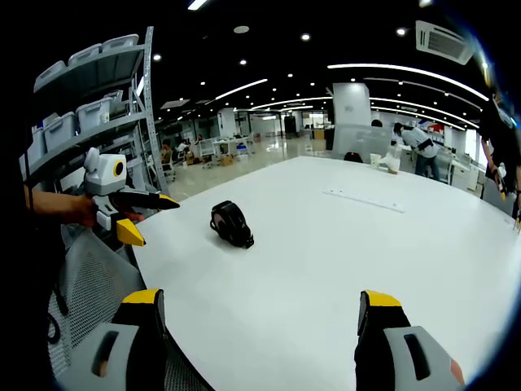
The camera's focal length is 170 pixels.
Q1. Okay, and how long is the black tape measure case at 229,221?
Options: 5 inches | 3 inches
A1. 5 inches

